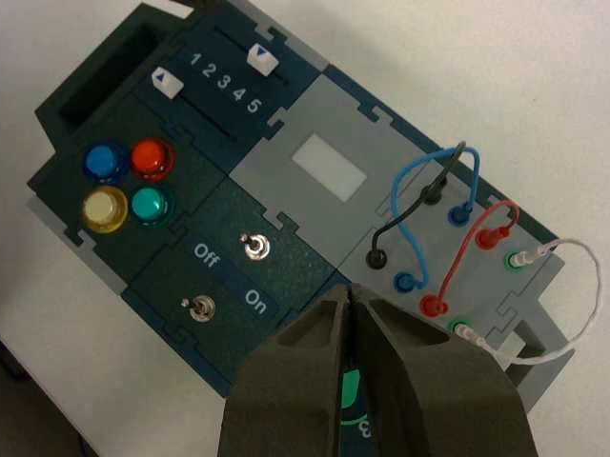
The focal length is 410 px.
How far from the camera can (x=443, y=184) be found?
0.26 metres

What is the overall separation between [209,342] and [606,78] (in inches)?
16.04

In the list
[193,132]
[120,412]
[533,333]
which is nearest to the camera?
[533,333]

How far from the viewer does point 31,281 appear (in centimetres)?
37.9

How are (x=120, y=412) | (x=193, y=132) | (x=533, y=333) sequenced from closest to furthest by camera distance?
(x=533, y=333) < (x=193, y=132) < (x=120, y=412)

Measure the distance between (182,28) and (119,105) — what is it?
0.07m

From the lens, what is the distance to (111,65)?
1.014 ft

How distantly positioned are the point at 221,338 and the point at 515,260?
0.630 ft

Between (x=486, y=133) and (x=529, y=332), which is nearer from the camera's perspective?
(x=529, y=332)

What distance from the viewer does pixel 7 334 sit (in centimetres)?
37.3

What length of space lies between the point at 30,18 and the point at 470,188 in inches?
18.25

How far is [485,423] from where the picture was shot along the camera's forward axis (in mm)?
68

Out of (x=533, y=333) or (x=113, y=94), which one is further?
(x=113, y=94)

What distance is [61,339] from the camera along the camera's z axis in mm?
366

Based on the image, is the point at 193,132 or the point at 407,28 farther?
the point at 407,28

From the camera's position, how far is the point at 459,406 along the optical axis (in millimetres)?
69

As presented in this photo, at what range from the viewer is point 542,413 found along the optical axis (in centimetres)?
31.2

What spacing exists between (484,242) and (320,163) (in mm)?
119

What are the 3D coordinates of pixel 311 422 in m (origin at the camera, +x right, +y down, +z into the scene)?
(0.001, 0.033, 0.069)

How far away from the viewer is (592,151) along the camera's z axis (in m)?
0.34

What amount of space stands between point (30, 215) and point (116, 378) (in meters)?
0.17

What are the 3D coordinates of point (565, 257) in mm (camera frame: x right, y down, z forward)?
(221, 25, 329)

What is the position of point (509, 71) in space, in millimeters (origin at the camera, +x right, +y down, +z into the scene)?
(189, -145, 363)
